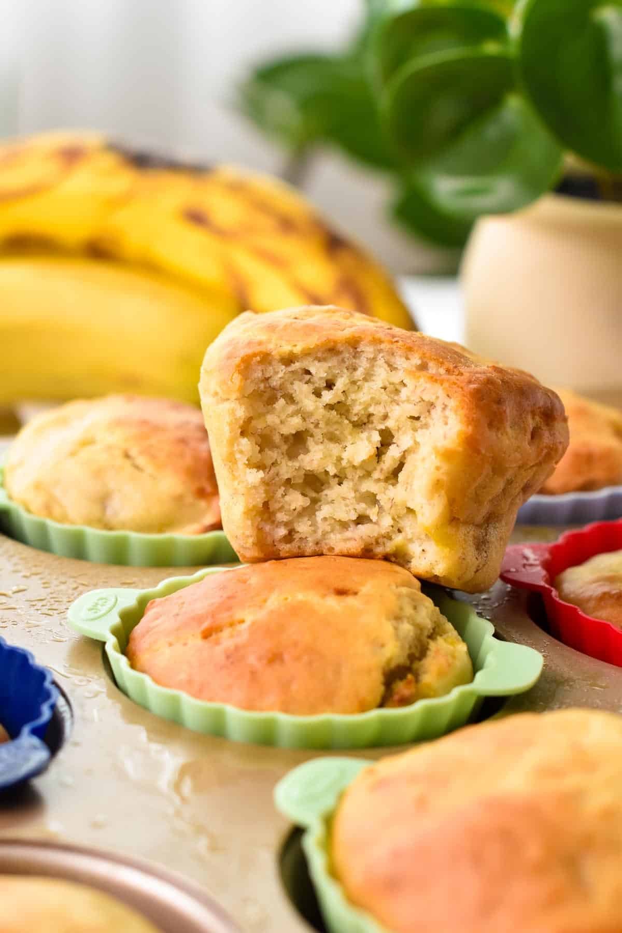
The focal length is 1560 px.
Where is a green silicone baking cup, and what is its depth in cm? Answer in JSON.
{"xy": [325, 727], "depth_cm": 27.3}
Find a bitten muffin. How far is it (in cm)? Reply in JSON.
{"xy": [373, 444], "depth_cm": 31.3}
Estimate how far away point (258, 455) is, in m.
0.316
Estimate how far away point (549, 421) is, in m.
0.319
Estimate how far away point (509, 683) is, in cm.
28.5
